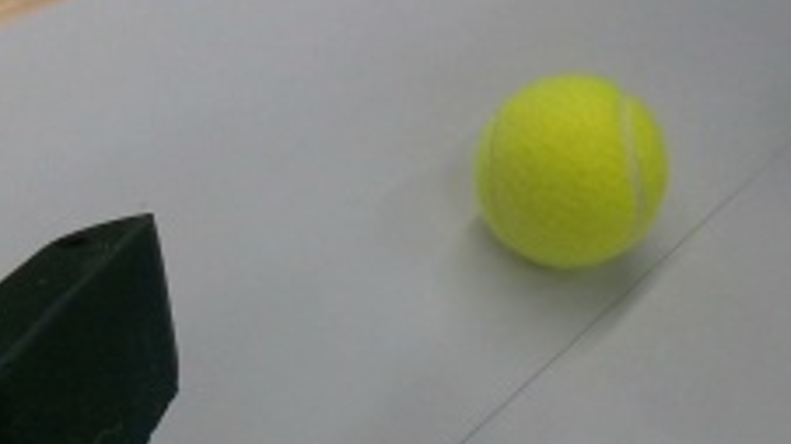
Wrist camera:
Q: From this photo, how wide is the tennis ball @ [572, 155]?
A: About 6.3 cm across.
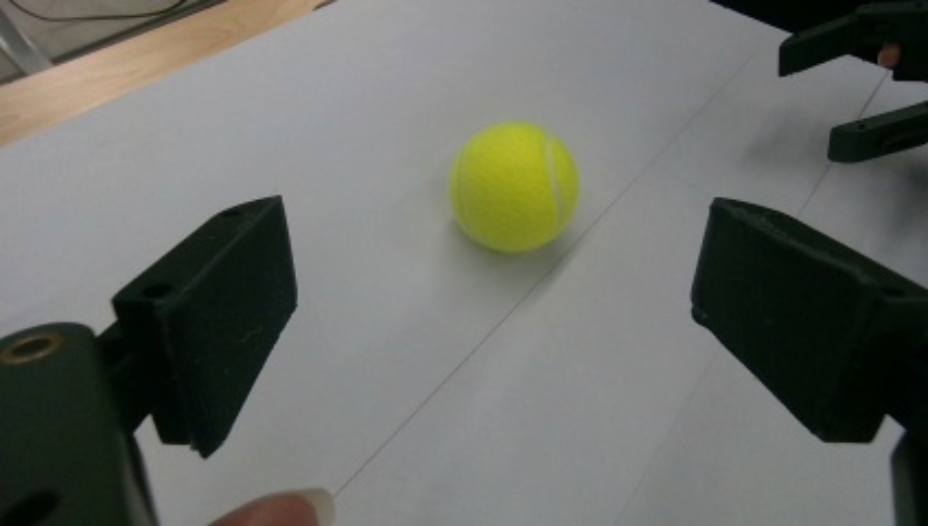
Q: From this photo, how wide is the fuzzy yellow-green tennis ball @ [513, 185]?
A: About 6.3 cm across.
